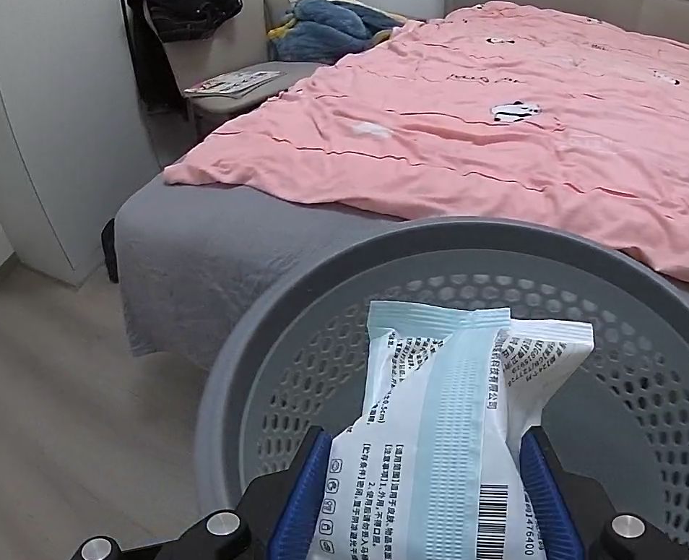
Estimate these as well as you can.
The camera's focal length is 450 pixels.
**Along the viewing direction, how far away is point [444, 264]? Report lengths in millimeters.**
Approximately 264 millimeters.

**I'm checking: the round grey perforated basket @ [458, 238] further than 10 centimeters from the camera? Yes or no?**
Yes.

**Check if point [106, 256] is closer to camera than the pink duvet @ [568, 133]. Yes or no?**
No.

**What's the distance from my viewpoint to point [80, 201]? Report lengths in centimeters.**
Approximately 130.3 centimeters.

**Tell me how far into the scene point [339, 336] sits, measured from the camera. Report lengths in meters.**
Approximately 0.256 meters.

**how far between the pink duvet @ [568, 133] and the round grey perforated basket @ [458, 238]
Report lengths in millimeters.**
Approximately 529 millimeters.

